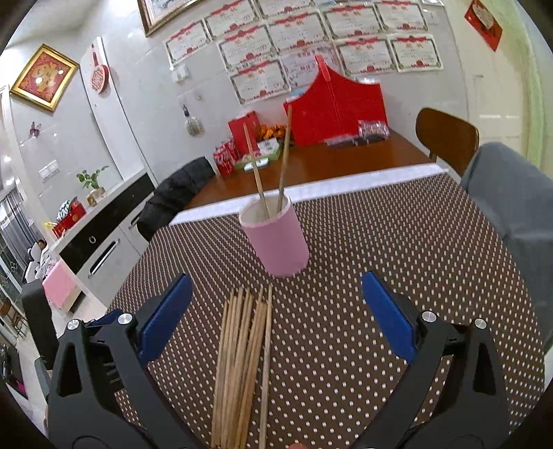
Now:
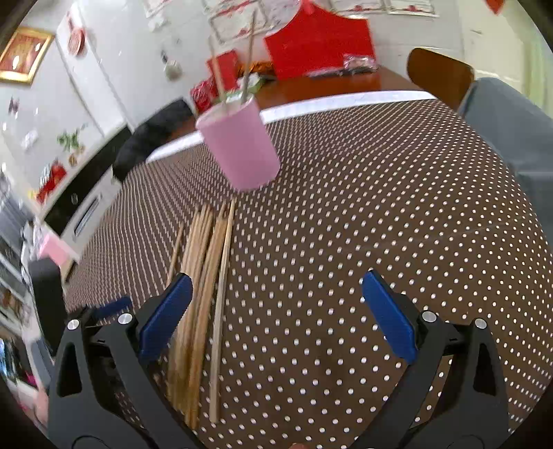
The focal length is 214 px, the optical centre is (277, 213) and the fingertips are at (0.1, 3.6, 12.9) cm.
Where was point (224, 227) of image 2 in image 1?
[264, 310]
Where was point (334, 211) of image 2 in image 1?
[356, 301]
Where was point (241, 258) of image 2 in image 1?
[282, 337]
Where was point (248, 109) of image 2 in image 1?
[287, 214]
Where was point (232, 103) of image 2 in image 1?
[270, 199]
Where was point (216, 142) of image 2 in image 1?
[259, 239]
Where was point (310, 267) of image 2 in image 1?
[338, 346]
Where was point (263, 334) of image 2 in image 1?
[302, 394]
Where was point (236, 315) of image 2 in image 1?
[279, 380]
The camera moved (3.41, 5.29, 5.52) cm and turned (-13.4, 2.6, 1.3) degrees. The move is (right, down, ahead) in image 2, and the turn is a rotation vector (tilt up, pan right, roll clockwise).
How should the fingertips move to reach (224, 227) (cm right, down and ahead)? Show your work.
Match in image 1: (264, 310)
Lens distortion: small
Without the rotation = (264, 310) rotated by (13.4, -2.6, -1.3) degrees = (257, 255)
Parallax in x = 257 - 224 = 33 px
Pixels from centre = 257 - 277 = -20 px
Depth = (focal length · move right - pixels from centre · move ahead) / parallax = (214 · 3.41 - (-20) · 5.52) / 33 = (729.74 - (-110.4)) / 33 = 840.14 / 33 = 25.5 cm
Right of the camera ≈ -6.5 cm
Down from the camera ≈ 1.7 cm
From the fingertips = (right, down, depth) - fingertips = (-6.5, 1.7, 25.5) - (0.1, 3.6, 12.9) = (-6.6, -1.9, 12.6) cm
Between the fingers? no
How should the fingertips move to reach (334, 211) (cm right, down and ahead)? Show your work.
Match in image 1: (356, 301)
Lens distortion: too large to triangulate
Estimated depth ≈ 21.8 cm
Right of the camera ≈ 6.0 cm
Down from the camera ≈ -0.2 cm
From the fingertips = (right, down, depth) - fingertips = (6.0, -0.2, 21.8) - (0.1, 3.6, 12.9) = (5.9, -3.8, 8.9) cm
Between the fingers? no
